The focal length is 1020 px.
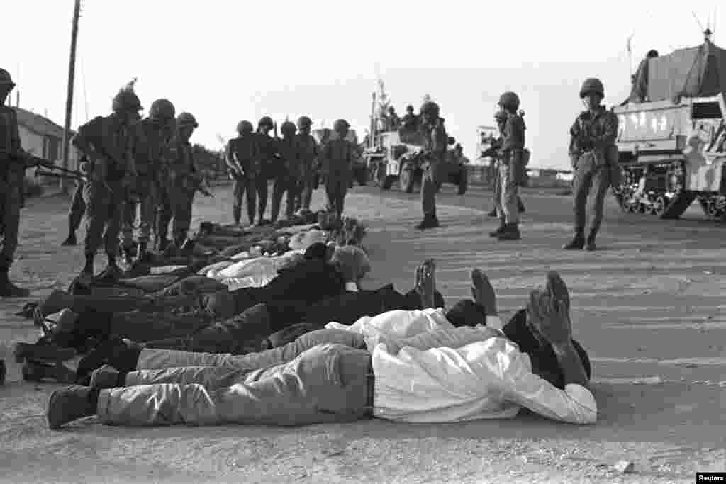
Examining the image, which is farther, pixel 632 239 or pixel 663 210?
pixel 663 210

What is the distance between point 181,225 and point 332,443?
9.89 metres

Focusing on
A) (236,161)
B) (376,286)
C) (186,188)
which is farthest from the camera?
(236,161)

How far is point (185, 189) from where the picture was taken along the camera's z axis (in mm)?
13984

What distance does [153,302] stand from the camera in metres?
7.02

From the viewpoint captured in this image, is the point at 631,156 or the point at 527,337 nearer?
the point at 527,337

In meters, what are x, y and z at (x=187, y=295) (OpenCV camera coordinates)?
(-1.26, 0.38, 7.29)

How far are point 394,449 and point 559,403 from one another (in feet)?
2.74

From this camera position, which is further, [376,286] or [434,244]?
[434,244]

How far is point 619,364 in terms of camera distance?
632 cm

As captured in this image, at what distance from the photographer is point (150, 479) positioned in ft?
13.1

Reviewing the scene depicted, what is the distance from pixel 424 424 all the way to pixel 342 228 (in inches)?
293

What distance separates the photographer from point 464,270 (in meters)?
11.6

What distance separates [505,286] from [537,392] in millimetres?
5592

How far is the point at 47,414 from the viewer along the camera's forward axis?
4.63m

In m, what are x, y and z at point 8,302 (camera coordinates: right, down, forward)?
(-3.15, 0.54, 9.02)

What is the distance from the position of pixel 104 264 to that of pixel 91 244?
178cm

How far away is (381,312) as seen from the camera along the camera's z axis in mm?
6293

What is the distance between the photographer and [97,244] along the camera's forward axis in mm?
10867

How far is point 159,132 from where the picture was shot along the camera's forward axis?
1334cm

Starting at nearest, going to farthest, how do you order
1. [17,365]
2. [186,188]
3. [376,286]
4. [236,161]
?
[17,365], [376,286], [186,188], [236,161]

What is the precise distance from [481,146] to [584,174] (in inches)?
736

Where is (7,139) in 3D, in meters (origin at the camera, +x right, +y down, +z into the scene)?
(-3.30, -0.95, 9.44)
